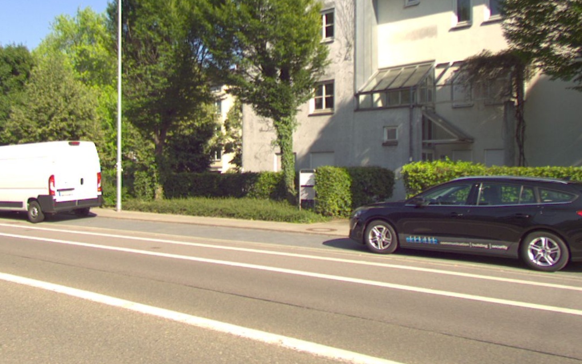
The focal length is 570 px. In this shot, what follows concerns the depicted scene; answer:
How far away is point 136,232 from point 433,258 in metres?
7.75

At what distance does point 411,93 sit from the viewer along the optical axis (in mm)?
20521

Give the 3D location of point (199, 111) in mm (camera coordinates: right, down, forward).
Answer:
(-3453, -2591, 21268)

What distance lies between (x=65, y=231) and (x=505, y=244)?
11.0m

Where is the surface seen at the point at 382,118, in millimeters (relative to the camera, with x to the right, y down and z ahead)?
(3258, -2247, 21351)

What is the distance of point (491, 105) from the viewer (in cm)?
2044

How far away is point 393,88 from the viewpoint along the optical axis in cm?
2118

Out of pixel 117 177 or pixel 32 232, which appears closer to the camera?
pixel 32 232

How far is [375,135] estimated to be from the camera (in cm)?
2156

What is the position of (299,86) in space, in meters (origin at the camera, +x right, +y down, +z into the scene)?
(0.23, -2.87, 17.70)

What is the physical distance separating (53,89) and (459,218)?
93.9ft

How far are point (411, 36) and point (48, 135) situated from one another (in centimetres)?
2056

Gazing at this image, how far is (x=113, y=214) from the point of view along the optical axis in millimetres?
19444

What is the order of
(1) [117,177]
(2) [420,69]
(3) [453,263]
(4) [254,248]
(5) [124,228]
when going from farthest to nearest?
(1) [117,177]
(2) [420,69]
(5) [124,228]
(4) [254,248]
(3) [453,263]

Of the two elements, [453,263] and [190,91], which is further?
[190,91]

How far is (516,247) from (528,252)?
0.71 feet

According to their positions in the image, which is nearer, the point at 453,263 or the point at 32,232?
the point at 453,263

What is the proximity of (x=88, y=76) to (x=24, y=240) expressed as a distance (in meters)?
38.4

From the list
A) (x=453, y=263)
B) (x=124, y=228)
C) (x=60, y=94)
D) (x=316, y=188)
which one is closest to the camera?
(x=453, y=263)

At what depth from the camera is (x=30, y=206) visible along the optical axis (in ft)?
55.7

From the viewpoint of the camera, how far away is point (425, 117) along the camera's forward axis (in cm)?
2117

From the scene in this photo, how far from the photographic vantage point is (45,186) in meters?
16.5

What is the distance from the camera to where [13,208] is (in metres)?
17.5
